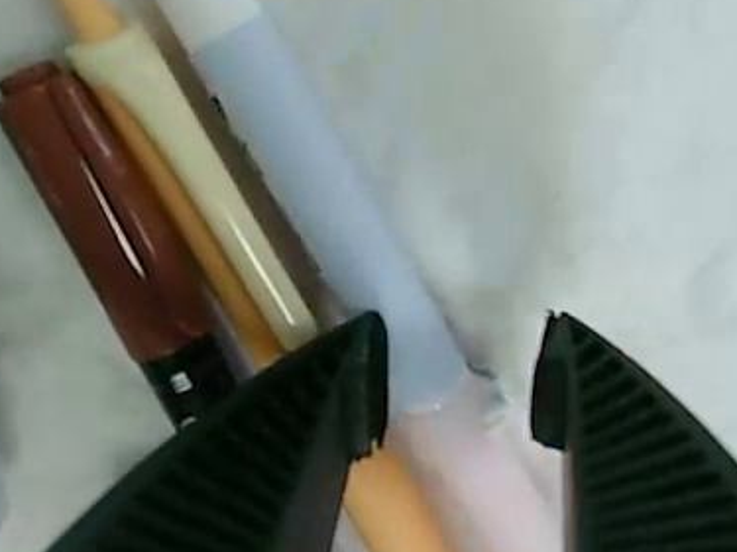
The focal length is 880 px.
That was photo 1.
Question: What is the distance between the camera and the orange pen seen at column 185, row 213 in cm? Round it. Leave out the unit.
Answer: 12

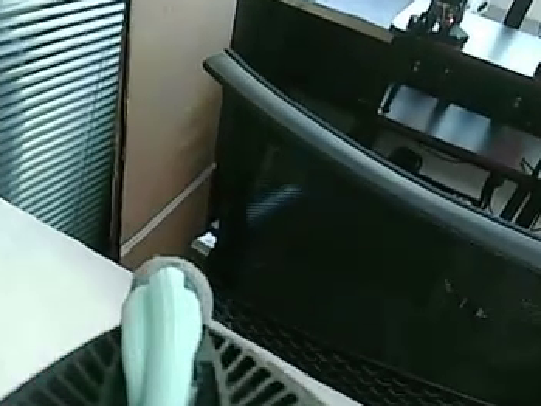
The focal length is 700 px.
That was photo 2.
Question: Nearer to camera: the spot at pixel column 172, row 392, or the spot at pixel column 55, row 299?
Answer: spot at pixel column 172, row 392

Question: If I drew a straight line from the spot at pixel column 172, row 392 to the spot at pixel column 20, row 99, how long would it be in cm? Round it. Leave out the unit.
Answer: 106

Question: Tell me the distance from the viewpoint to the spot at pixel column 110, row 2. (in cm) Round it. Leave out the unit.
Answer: 117

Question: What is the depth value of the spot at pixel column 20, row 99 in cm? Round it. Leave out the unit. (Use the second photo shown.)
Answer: 109

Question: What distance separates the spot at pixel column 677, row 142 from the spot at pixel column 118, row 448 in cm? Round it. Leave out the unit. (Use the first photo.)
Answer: 10

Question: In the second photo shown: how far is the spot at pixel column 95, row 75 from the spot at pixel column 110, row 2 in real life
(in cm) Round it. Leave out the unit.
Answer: 13

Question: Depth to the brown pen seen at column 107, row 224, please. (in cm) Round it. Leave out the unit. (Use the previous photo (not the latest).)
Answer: 12

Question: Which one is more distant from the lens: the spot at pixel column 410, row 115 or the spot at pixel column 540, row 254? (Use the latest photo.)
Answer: spot at pixel column 410, row 115

